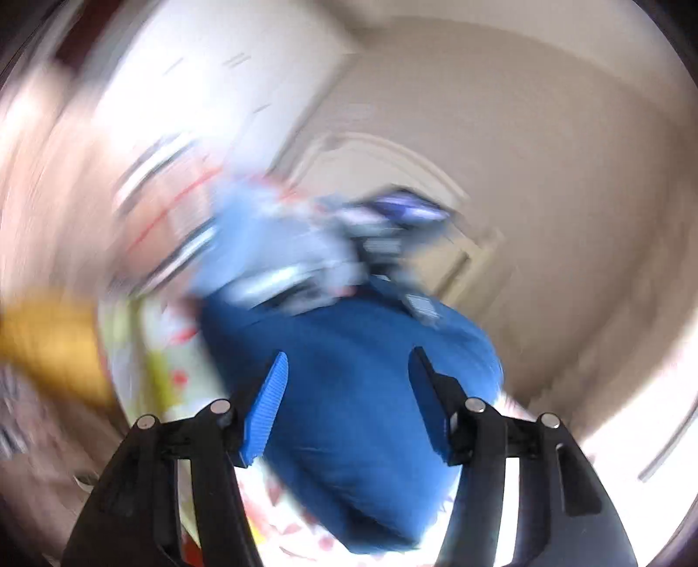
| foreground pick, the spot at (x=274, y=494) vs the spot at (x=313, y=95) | The spot at (x=274, y=494). |
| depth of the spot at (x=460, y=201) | 131 centimetres. |
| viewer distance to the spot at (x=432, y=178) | 138 centimetres. |
